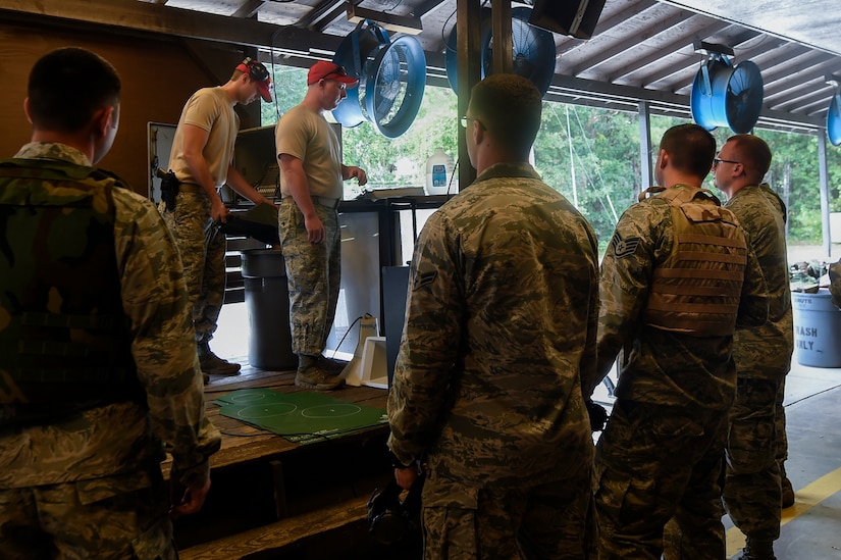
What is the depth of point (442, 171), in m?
5.67
